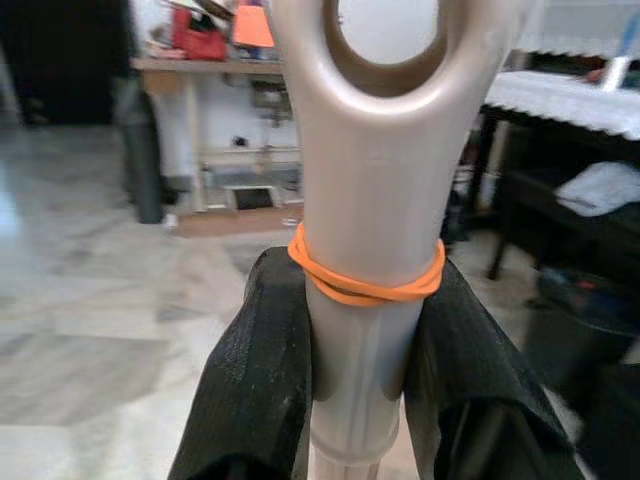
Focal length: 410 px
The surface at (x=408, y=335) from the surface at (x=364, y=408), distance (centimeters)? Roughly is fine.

Just about 2 cm.

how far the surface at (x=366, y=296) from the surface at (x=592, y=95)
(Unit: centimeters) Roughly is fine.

My estimate is 148 cm.

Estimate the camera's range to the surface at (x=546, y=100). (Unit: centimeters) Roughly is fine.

Estimated at 136 cm.

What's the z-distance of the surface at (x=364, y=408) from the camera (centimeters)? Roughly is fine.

The surface at (x=364, y=408) sits about 8 cm away.

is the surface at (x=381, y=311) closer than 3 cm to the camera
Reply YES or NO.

NO.

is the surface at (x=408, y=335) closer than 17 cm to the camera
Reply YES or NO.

YES.

